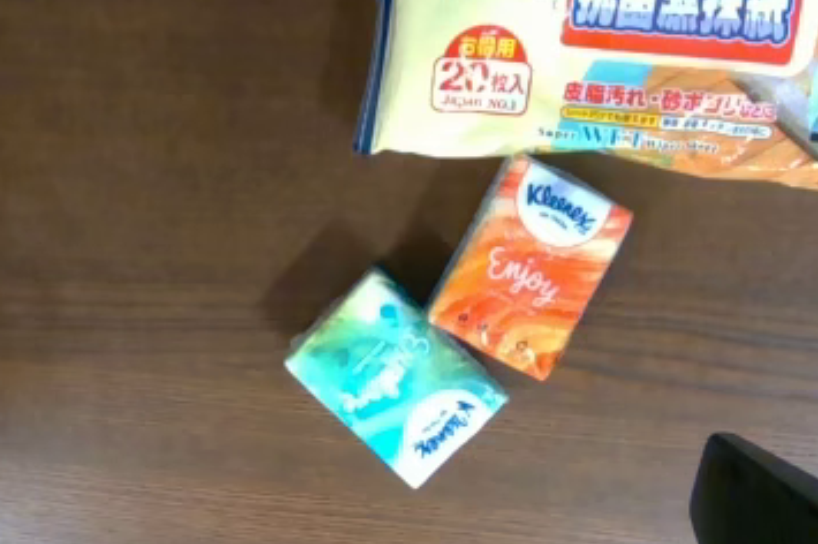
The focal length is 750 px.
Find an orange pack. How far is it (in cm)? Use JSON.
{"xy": [531, 268], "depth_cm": 28.8}
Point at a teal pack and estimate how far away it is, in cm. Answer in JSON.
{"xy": [399, 383], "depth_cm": 29.3}
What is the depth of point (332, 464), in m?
0.325
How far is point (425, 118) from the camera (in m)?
0.295
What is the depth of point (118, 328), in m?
0.333
